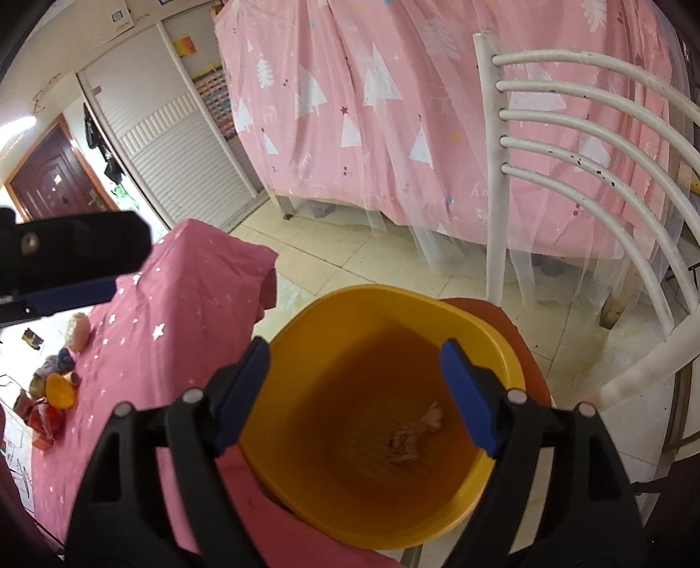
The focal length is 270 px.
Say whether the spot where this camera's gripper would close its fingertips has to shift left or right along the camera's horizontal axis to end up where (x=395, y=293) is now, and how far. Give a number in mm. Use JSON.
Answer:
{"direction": "right", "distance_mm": 37}

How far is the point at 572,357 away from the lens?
62.9 cm

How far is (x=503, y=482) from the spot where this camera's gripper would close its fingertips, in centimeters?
9.5

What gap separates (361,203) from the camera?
1110mm

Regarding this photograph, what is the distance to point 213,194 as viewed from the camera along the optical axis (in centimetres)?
188.7

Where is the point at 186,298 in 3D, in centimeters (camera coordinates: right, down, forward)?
(-14.0, 1.9, 19.1)

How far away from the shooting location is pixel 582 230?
510 millimetres

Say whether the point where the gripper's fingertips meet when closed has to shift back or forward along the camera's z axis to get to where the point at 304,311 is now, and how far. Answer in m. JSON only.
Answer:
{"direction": "forward", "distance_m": 0.139}

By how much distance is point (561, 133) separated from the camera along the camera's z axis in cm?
48.3

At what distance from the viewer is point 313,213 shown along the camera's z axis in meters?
1.707

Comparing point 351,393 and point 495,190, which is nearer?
point 495,190

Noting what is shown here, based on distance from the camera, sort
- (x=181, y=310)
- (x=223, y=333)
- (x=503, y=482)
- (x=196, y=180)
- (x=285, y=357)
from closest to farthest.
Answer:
1. (x=503, y=482)
2. (x=181, y=310)
3. (x=223, y=333)
4. (x=285, y=357)
5. (x=196, y=180)

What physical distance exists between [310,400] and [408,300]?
6.86 inches

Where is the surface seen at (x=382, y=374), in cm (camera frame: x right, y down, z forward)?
(3.8, 13.8, 35.5)

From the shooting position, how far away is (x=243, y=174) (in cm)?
200.1

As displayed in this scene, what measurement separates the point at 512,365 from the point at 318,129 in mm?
1158

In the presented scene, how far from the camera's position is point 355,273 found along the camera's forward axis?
1.240 meters

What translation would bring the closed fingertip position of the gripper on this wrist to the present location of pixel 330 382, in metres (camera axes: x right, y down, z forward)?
(-0.033, 0.100, 0.193)

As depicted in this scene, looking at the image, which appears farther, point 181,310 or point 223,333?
point 223,333

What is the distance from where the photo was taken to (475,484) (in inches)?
4.45

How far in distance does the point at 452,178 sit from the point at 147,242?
2.767 ft

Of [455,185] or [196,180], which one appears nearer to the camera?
[455,185]

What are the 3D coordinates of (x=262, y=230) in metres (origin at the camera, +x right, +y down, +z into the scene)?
(-0.678, -0.329, 1.872)

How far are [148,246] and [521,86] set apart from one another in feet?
1.077

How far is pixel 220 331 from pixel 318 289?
1.054 metres

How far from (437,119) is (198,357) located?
2.677 ft

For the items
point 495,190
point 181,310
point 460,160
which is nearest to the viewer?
point 181,310
